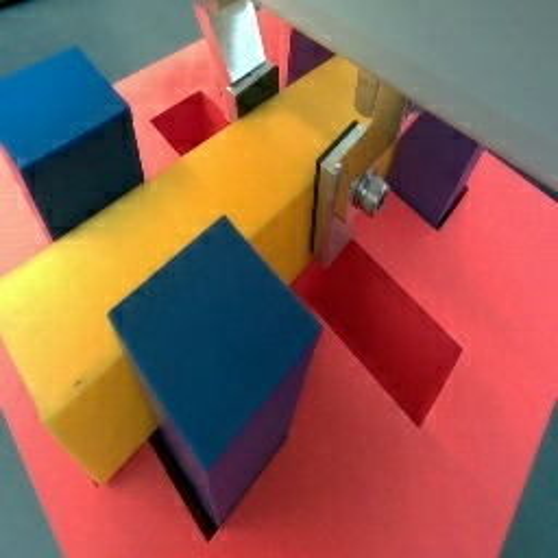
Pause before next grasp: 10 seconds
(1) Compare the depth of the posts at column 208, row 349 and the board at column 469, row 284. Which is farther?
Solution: The board
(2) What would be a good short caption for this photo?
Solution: Gripper holding a yellow block
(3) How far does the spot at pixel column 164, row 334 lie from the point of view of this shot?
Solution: 6.5 cm
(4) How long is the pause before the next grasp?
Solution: 10 seconds
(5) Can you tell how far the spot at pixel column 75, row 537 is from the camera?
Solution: 9.4 cm
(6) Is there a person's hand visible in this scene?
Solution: No, there is no hand in view.
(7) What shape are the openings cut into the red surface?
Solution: Rectangular
